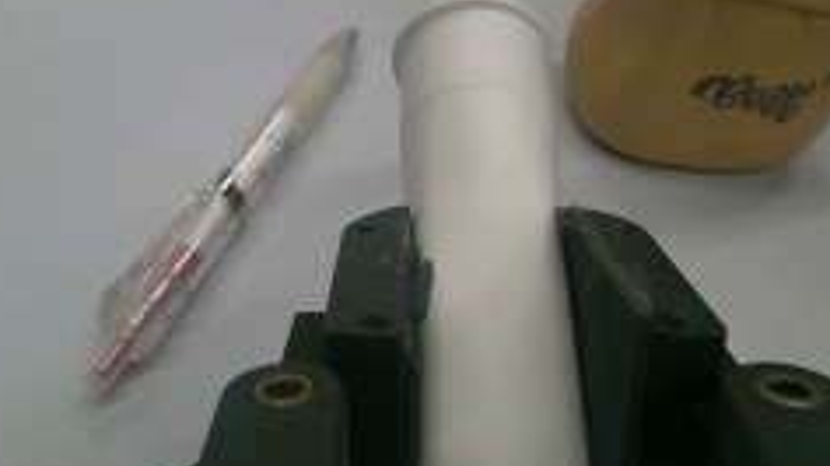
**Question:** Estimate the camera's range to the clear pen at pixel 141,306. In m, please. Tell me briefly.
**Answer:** About 0.165 m from the camera.

